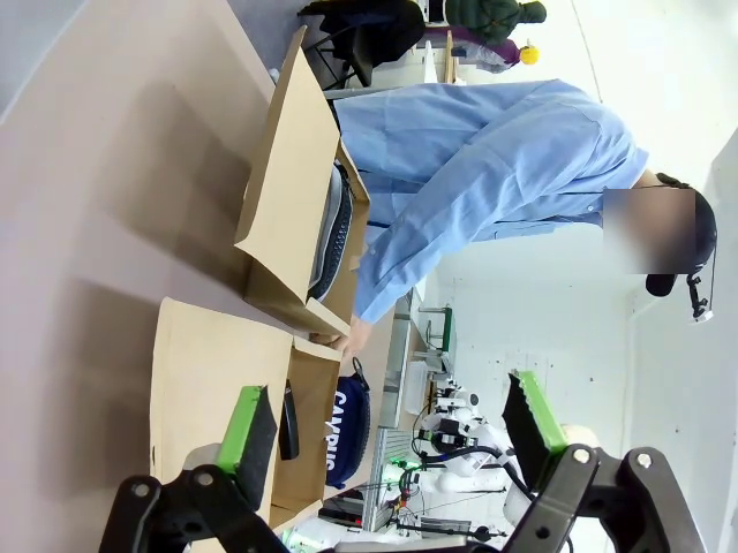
What's the range from the camera to the spot at pixel (257, 23) in m?
1.62 metres

depth of the spot at pixel (404, 398)
Give it in m.
2.21 metres

Judge whether the spot at pixel (24, 388) lies more than 0.11 metres away from the camera. True or false?
true

Calculate the distance from the spot at pixel (404, 398) to the spot at pixel (546, 50). Give it in m.
2.24 metres

If I'm looking through this camera, how far away is the spot at pixel (341, 23) in m?
2.07 metres

